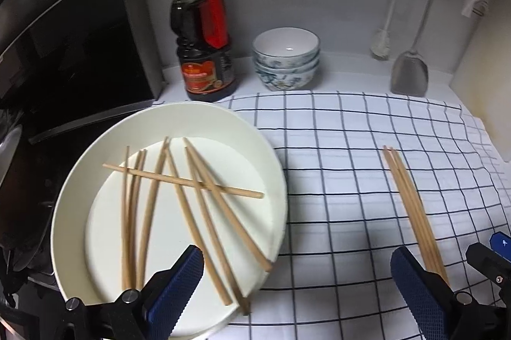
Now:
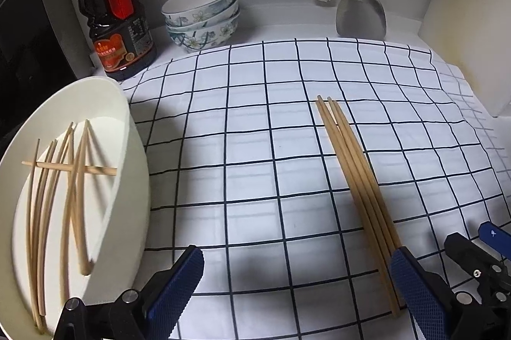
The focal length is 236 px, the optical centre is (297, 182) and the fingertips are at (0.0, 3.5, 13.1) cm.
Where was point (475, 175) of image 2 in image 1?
[488, 209]
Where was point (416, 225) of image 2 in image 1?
[449, 242]
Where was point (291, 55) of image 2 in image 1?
[361, 108]
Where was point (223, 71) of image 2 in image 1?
[309, 115]
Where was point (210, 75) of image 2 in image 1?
[298, 116]
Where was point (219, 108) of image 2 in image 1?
[311, 147]
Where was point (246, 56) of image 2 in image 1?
[326, 103]
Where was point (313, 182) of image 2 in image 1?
[386, 210]
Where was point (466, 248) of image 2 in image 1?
[485, 257]
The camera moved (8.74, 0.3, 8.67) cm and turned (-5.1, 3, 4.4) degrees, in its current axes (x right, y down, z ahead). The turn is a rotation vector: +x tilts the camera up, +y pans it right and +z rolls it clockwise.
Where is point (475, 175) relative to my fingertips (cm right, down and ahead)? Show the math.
Same point in image 1: (488, 209)
Lens distortion: too large to triangulate
Depth ≈ 23.2 cm
Right of the camera ≈ 22.2 cm
Down from the camera ≈ -0.9 cm
Offset = (right, down, depth) - fingertips = (22.2, -0.9, 23.2) - (0.0, 3.5, 13.1) = (22.2, -4.4, 10.1) cm
Between the fingers? no
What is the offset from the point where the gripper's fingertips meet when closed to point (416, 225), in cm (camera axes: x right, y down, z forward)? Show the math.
Same point in image 1: (449, 242)
Lens distortion: too large to triangulate
Depth ≈ 20.0 cm
Right of the camera ≈ 11.3 cm
Down from the camera ≈ 4.1 cm
Offset = (right, down, depth) - fingertips = (11.3, 4.1, 20.0) - (0.0, 3.5, 13.1) = (11.3, 0.6, 6.9) cm
Between the fingers? no
